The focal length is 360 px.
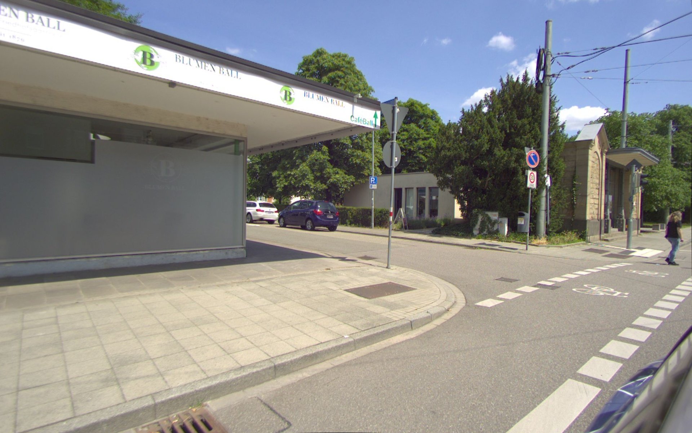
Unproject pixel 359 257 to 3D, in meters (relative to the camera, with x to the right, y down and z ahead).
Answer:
(0.47, 1.13, 9.25)

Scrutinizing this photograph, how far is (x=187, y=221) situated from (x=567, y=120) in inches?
648

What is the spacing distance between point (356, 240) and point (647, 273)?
8.31 m

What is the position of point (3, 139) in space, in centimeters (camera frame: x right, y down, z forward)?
(-534, -110, 566)

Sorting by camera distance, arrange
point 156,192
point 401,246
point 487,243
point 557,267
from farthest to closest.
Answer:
1. point 487,243
2. point 401,246
3. point 557,267
4. point 156,192

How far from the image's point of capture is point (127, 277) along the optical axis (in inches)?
236

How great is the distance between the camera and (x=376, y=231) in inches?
699

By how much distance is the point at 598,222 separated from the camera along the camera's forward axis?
55.5 ft

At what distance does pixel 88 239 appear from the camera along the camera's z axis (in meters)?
6.43

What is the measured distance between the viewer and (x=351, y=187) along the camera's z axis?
95.7 ft

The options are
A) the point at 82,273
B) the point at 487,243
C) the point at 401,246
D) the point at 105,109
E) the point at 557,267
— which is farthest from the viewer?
the point at 487,243

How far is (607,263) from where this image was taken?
31.3ft

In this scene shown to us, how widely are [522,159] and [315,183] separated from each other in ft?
48.7

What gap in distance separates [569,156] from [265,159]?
2549cm

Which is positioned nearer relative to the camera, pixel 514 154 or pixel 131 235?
pixel 131 235

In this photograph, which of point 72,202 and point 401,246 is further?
point 401,246

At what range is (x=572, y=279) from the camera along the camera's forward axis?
7.21 metres

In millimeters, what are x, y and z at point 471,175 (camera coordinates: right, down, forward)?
(5694, -1550, 15621)

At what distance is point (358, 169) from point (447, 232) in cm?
1189

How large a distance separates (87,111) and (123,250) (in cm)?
248

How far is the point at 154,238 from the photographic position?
7.13m

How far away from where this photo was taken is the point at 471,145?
52.3 feet

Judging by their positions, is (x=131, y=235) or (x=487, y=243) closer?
(x=131, y=235)
